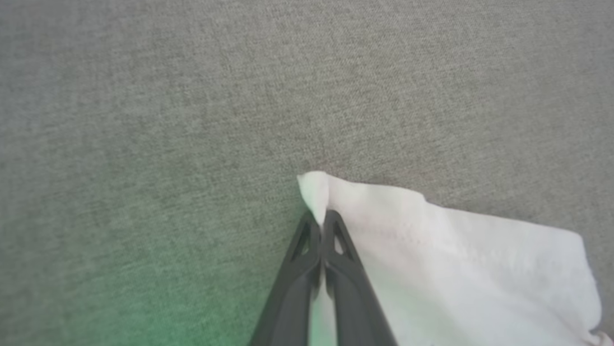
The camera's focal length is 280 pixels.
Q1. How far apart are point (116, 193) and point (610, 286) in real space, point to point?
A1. 8.7in

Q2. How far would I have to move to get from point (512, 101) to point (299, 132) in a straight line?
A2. 4.1in

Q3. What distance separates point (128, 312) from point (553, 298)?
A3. 6.6in

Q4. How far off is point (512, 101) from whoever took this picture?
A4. 4.8in

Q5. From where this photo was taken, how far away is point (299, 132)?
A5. 4.3in

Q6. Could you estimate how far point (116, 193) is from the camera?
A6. 3.9in

